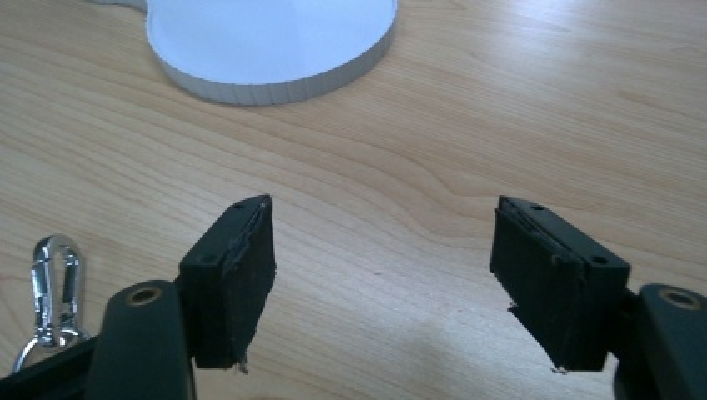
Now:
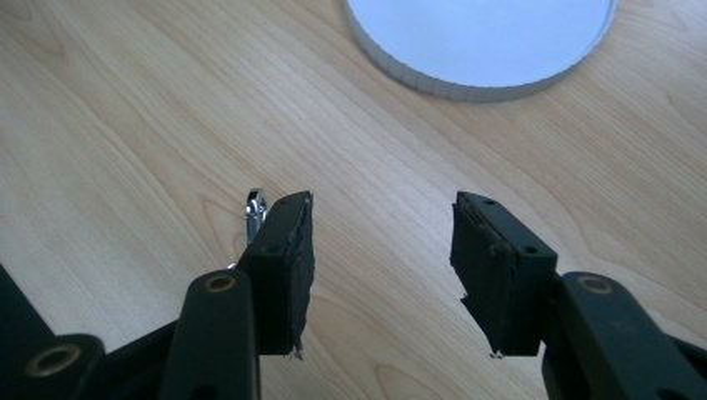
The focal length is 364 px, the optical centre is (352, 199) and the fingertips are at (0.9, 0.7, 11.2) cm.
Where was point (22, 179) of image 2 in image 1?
out of view
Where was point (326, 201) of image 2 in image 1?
[157, 232]
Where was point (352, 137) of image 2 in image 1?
[179, 163]
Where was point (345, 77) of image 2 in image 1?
[166, 114]
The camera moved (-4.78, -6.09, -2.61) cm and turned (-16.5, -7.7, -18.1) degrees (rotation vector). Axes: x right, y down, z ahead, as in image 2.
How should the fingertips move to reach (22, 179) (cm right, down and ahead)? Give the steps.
In image 1: out of view, so can't triangulate
Depth ≈ 20.9 cm
Right of the camera ≈ -19.2 cm
Down from the camera ≈ -1.2 cm
Offset = (right, down, depth) - fingertips = (-19.2, -1.2, 20.9) - (0.9, 0.7, 11.2) = (-20.1, -1.9, 9.7) cm
Between the fingers? no
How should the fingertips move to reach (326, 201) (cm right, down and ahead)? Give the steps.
In image 1: (157, 232)
Lens distortion: small
Without the rotation = (157, 232) rotated by (16.5, 7.7, 18.1) degrees = (225, 75)
Shift in y = 75 - 201 = -126 px
Pixels from centre = 75 - 199 = -124 px
Depth = (focal length × move down - pixels from centre × move ahead) / shift = (364 × (-6.09) - (-124) × (-2.61)) / (-126) = (-2216.76 - 323.64) / (-126) = -2540.4 / (-126) = 20.2 cm
Right of the camera = (x - centre x) × depth / focal length = (326 - 352) × 20.2 / 364 = -1.4 cm
Down from the camera = (y - centre y) × depth / focal length = (201 - 199) × 20.2 / 364 = 0.1 cm
Offset = (right, down, depth) - fingertips = (-1.4, 0.1, 20.2) - (0.9, 0.7, 11.2) = (-2.3, -0.6, 9.0) cm
Between the fingers? no
